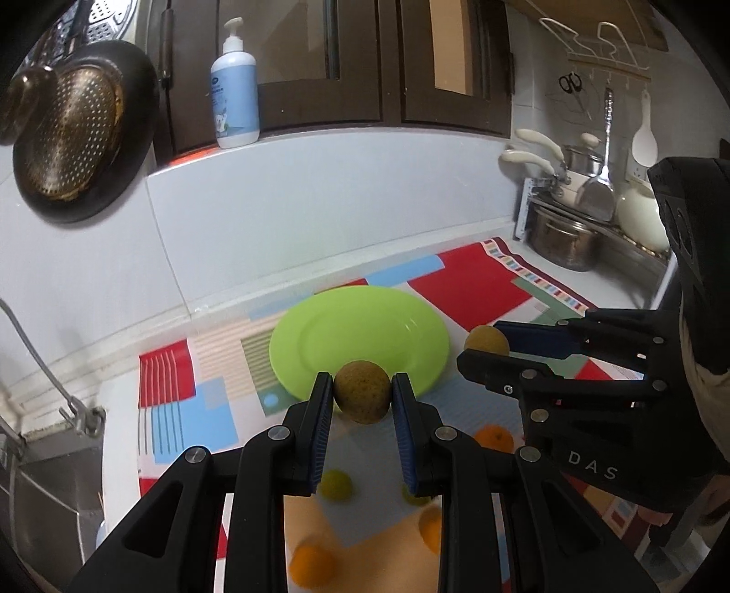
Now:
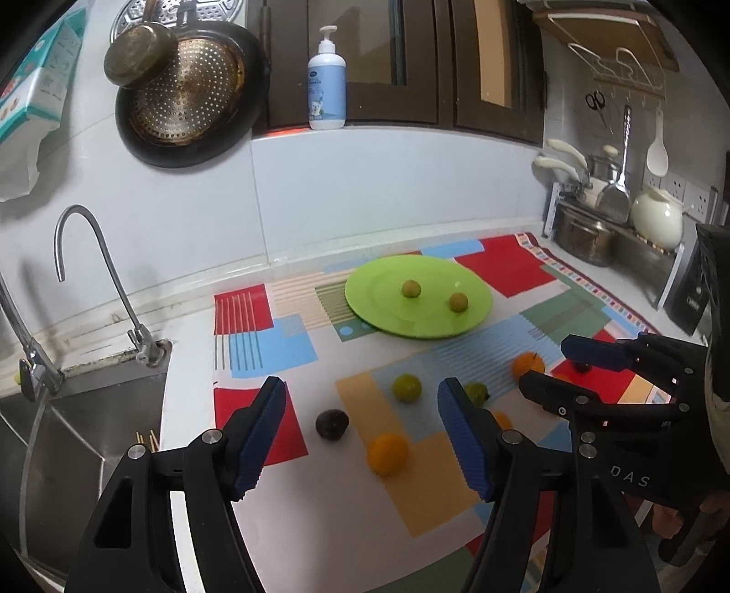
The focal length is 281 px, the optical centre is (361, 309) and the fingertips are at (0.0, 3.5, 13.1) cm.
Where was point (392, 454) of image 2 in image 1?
[314, 571]
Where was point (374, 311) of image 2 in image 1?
[303, 373]
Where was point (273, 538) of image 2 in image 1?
out of view
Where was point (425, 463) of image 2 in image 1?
[359, 571]
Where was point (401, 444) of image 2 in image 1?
[325, 558]
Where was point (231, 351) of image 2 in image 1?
[154, 430]
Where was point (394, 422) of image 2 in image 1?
[322, 524]
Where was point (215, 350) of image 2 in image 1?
[138, 429]
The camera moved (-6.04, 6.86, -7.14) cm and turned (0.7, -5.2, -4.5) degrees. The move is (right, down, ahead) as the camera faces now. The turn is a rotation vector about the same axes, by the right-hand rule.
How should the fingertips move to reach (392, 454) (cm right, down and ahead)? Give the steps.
Match in image 1: (314, 571)
Lens distortion: too large to triangulate
Estimated depth ≈ 20.0 cm
Right of the camera ≈ 2.4 cm
Down from the camera ≈ 11.5 cm
Offset = (right, down, depth) - fingertips = (2.4, 11.5, 20.0) - (0.0, 3.5, 13.1) = (2.4, 8.0, 6.9) cm
Between the fingers? no
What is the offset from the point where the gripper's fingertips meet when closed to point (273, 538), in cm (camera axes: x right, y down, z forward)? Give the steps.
Match in image 1: out of view, so can't triangulate
Estimated depth ≈ 15.5 cm
Right of the camera ≈ -6.8 cm
Down from the camera ≈ 17.8 cm
Offset = (right, down, depth) - fingertips = (-6.8, 17.8, 15.5) - (0.0, 3.5, 13.1) = (-6.8, 14.3, 2.4) cm
Between the fingers? no
